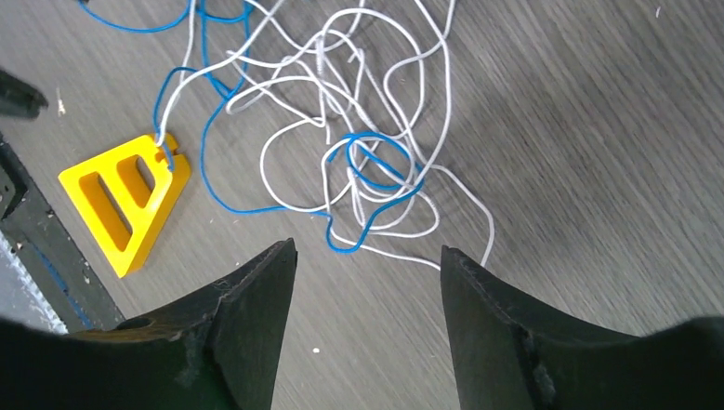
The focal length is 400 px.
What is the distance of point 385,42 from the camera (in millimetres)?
191

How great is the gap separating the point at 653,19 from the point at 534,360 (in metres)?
0.147

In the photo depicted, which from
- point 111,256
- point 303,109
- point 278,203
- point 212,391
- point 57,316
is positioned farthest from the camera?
point 57,316

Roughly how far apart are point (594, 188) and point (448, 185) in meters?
0.064

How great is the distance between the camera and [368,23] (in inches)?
7.57

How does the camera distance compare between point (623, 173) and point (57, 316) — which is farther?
point (57, 316)

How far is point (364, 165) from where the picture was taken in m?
0.215

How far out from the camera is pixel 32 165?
1.216 feet

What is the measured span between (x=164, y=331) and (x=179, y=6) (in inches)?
9.23

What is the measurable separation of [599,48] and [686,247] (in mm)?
88

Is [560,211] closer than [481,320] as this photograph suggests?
No

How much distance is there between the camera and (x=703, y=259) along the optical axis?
157 mm

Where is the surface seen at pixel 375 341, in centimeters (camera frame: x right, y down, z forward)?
(0.9, 8.4, 24.7)

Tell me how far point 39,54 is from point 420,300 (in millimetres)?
344

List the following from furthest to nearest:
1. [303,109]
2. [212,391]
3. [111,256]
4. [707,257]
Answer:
[111,256] > [303,109] > [707,257] > [212,391]

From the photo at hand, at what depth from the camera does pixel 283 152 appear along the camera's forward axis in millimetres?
237

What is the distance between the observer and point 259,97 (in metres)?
0.226

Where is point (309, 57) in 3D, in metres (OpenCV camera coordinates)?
(-0.027, -0.078, 0.212)

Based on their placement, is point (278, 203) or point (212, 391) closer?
point (212, 391)

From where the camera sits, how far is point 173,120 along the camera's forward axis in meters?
0.271

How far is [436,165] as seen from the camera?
0.192m

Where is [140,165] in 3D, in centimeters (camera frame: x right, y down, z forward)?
(-16.2, -2.9, 29.8)

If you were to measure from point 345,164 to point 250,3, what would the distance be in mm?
100
